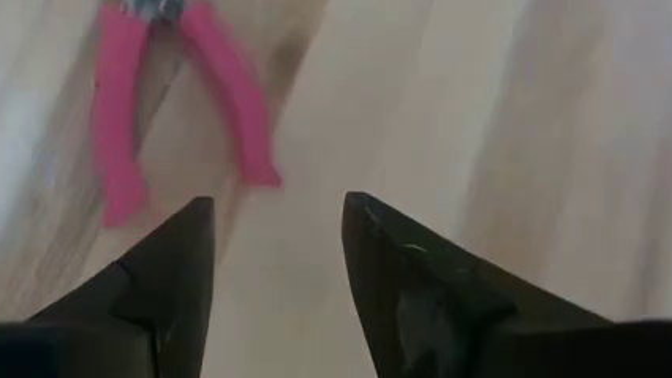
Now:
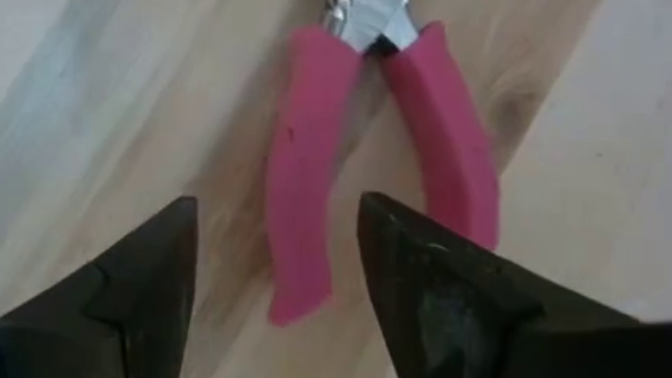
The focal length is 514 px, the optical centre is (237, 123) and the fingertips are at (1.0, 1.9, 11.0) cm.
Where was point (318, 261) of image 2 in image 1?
[139, 175]
